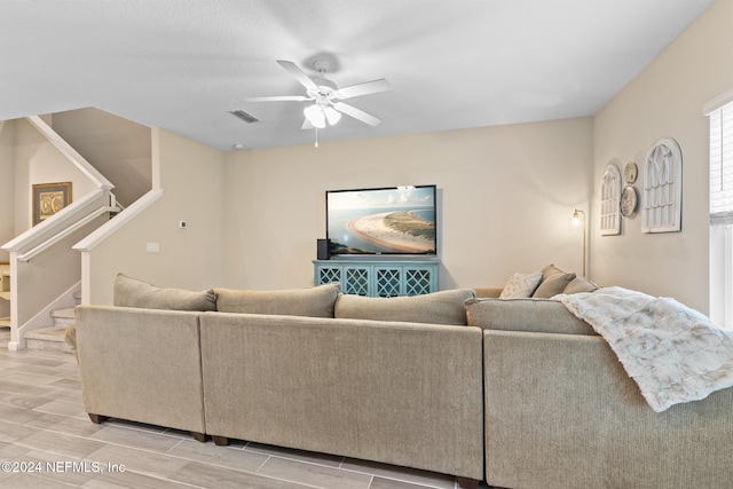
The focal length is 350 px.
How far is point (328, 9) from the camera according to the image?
2.11 metres

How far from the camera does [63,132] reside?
17.8ft

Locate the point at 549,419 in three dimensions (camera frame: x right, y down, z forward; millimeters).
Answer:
(787, 755, 1490)

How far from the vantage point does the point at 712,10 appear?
2055 mm

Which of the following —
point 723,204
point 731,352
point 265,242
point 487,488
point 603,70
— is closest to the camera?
point 731,352

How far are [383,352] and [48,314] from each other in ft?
15.2

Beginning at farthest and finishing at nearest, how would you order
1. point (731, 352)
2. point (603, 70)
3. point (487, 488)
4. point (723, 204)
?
point (603, 70)
point (723, 204)
point (487, 488)
point (731, 352)

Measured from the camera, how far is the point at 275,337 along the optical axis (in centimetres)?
181

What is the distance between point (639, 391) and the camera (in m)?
1.40

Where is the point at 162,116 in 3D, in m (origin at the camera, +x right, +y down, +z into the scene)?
(-2.31, -1.45, 3.90)

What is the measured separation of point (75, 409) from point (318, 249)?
116 inches

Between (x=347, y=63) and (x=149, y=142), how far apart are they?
3.84m

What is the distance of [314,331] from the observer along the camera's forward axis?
1.75 metres

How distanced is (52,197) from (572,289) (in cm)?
651

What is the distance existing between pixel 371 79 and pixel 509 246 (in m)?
2.63

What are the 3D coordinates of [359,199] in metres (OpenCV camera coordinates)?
(-0.10, -0.63, 4.85)

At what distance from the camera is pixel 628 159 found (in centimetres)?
316

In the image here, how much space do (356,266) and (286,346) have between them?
9.06ft

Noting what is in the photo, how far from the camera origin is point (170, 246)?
14.8 feet

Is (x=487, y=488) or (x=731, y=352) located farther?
(x=487, y=488)

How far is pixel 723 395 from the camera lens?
1.33 metres

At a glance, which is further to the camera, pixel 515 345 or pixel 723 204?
pixel 723 204

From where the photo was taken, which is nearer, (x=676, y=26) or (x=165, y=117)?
(x=676, y=26)
